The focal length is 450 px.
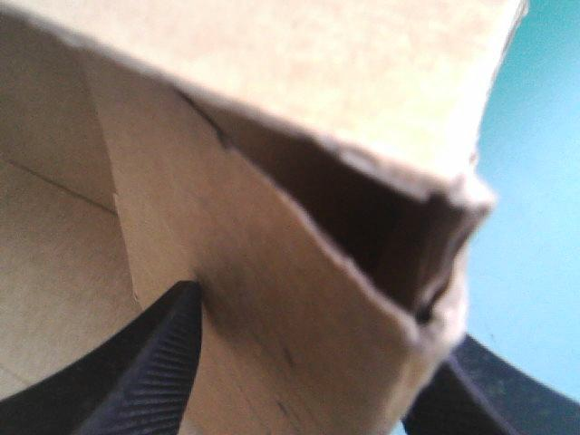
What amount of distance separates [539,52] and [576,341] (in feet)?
0.70

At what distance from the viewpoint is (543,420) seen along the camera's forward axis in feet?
0.21

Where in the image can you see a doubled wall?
[273,72]

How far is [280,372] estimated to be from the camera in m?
0.11

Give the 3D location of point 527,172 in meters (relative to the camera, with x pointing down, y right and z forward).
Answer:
(-0.015, 0.154, 0.291)

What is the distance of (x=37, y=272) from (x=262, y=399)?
18.2 centimetres

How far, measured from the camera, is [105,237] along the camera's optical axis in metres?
0.26

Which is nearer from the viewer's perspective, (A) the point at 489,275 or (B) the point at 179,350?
(B) the point at 179,350

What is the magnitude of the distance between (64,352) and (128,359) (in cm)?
18.0

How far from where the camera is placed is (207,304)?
130 mm

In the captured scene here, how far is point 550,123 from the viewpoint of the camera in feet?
1.01

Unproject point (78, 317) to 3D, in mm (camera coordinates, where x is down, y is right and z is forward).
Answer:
(64, -112, 240)

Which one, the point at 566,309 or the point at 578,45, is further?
the point at 578,45

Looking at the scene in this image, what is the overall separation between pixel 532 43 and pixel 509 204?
147 millimetres

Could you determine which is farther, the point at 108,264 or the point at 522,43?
the point at 522,43

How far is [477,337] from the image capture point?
24.1cm

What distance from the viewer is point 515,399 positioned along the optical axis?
7.0 centimetres

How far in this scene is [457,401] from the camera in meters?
0.08
